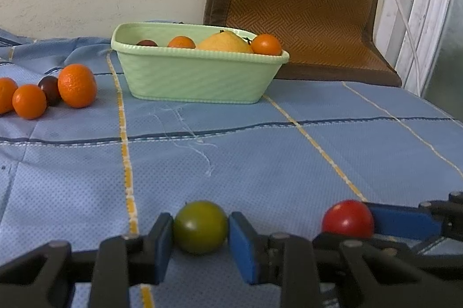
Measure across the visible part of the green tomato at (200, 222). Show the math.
True size ≈ 2.6 cm
Opposite edges: (200, 200), (200, 255)
Size in pixels = 255 - 200 = 55 px
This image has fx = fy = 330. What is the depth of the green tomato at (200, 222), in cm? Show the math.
Distance = focal length · true size / size in pixels = 330 · 2.6 / 55 = 15.6 cm
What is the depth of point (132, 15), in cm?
46.6
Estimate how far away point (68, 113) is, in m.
0.266
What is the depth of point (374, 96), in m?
0.424
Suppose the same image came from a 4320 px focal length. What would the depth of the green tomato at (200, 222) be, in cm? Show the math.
Distance = focal length · true size / size in pixels = 4320 · 2.6 / 55 = 204.2 cm
